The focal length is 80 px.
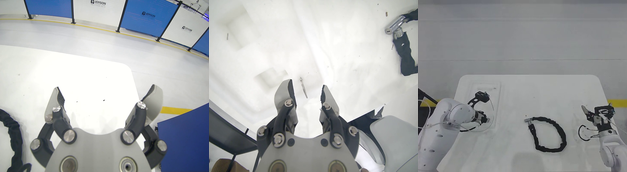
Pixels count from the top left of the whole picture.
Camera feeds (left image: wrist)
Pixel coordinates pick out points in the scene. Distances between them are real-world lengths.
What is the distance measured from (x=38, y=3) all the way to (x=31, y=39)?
1.275 m

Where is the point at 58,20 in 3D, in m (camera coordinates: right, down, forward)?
(-1.342, -1.851, 2.169)

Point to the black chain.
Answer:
(14, 130)

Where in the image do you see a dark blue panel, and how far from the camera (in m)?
(184, 143), 0.566 m

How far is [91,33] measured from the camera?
6.639 feet

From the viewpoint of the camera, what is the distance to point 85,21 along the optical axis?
7.358 feet

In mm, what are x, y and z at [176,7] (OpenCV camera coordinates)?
(1942, -2057, 1849)

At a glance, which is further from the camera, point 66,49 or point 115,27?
point 115,27

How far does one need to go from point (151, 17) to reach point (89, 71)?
2.874 m

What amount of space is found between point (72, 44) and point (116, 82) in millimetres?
1622

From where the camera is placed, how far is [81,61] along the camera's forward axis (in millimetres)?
391

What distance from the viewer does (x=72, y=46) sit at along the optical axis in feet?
5.027

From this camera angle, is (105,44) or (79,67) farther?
(105,44)

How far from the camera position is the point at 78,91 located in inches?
11.26

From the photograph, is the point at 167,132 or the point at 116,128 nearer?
the point at 116,128

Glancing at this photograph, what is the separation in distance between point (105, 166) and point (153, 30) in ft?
10.673

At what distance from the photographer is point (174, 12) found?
1.943 metres

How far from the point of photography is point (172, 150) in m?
0.640

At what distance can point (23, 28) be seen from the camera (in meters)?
1.723
